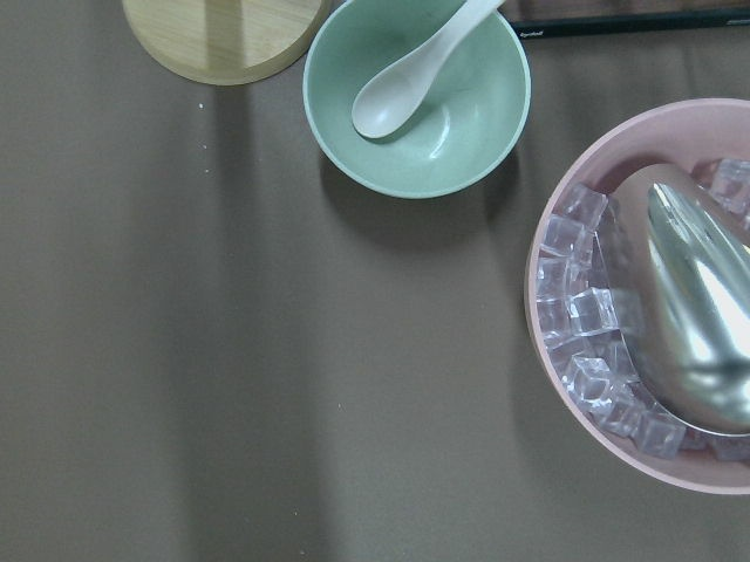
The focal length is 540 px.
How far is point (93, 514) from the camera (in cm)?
35.3
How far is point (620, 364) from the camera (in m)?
0.302
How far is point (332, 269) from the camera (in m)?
0.369
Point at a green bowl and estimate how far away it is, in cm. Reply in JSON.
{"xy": [466, 125], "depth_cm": 36.7}
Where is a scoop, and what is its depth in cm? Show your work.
Location: (675, 252)
Edge pixels: (673, 165), (673, 413)
Size in pixels = 413 - 165 = 248 px
Real size: about 13.9 cm
Depth = focal length * real size / size in pixels = 540 * 13.9 / 248 = 30.3 cm
